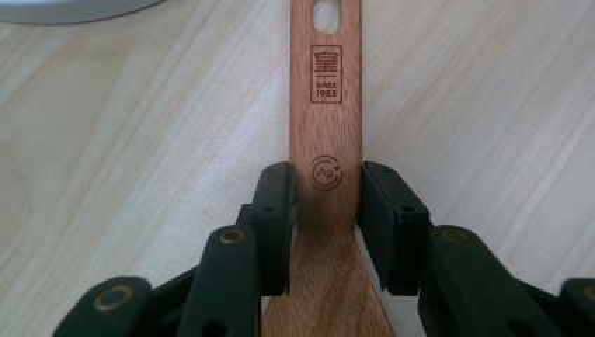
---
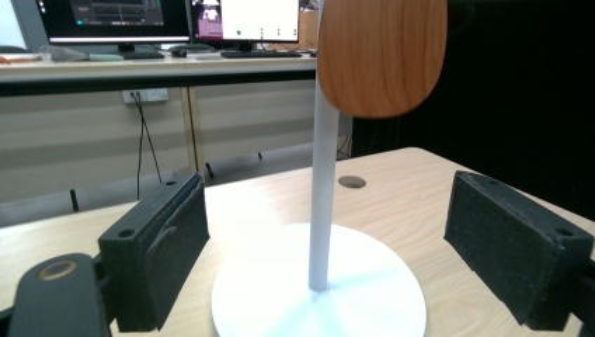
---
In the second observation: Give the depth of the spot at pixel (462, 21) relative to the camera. 50.5 inches
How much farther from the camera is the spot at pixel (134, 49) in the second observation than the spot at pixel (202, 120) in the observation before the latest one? 58.0 inches
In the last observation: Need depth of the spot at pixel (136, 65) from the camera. 49.9 inches
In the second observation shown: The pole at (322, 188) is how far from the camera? 9.9 inches
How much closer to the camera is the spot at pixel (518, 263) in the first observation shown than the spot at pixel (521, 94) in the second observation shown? 42.4 inches
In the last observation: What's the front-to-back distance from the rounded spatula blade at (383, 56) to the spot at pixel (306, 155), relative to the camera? 87.9 inches
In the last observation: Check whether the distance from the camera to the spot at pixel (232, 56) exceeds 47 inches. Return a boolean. true
